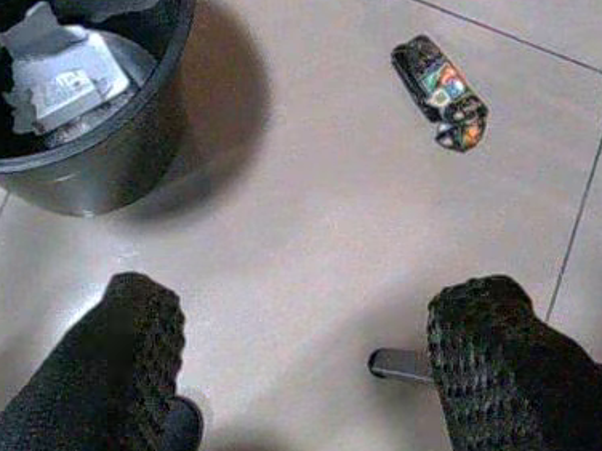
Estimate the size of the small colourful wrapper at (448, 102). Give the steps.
Physical size ≈ 12.8 cm
Opposite edges: (412, 38), (474, 147)
Size in the image = √((474 - 412)² + (147 - 38)²) = 125 px
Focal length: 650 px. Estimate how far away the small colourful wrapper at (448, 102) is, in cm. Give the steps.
Distance from the camera = focal length × physical size / size in the image = 650 × 12.8 / 125 = 66.6 cm
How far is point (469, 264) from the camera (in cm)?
63.7
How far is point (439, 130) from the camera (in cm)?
65.2
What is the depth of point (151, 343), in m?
0.083
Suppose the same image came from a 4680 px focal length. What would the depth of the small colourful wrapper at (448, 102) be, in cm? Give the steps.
Distance from the camera = focal length × physical size / size in the image = 4680 × 12.8 / 125 = 479.2 cm
